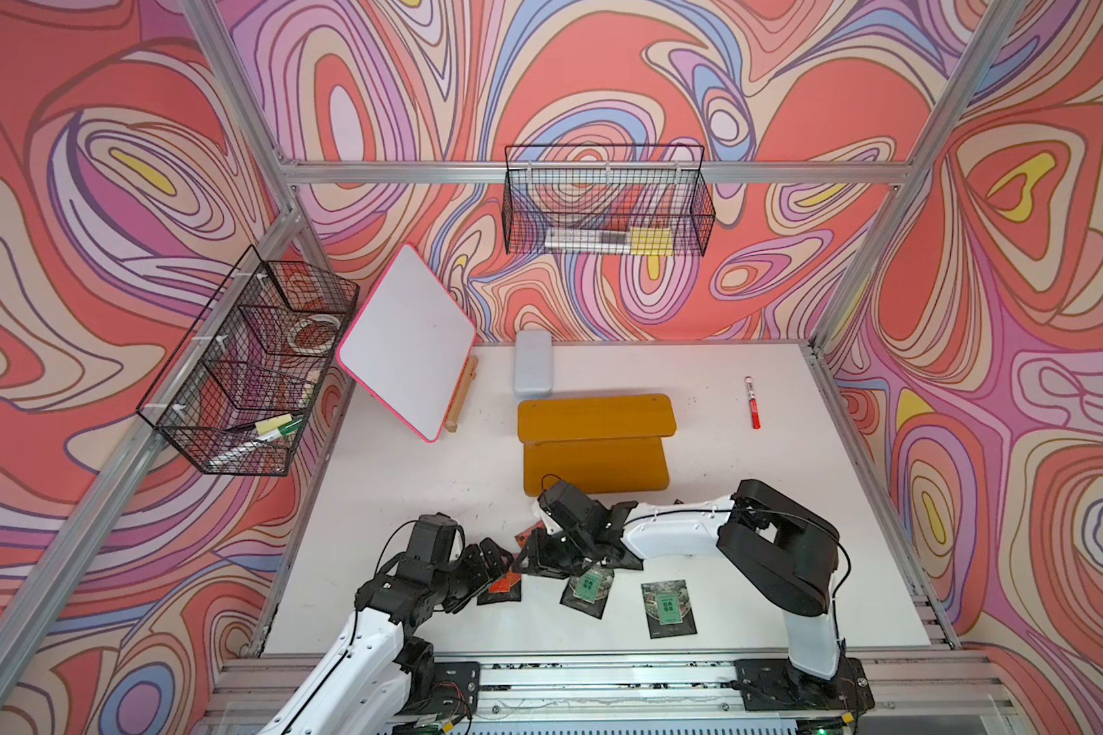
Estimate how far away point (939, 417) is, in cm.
85.8
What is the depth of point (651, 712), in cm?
73.7
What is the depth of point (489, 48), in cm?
78.4
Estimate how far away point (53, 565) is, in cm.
50.8
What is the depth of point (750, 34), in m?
0.774
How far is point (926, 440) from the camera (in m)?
0.892
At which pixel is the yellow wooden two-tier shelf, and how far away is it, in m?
(602, 444), 1.027 m
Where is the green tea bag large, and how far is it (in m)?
(668, 610), 0.821 m
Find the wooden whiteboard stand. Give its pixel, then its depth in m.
(470, 374), 1.093 m
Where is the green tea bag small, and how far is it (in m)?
(588, 593), 0.836 m
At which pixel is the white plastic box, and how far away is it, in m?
(533, 347), 1.195 m
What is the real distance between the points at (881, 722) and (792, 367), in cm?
72.8
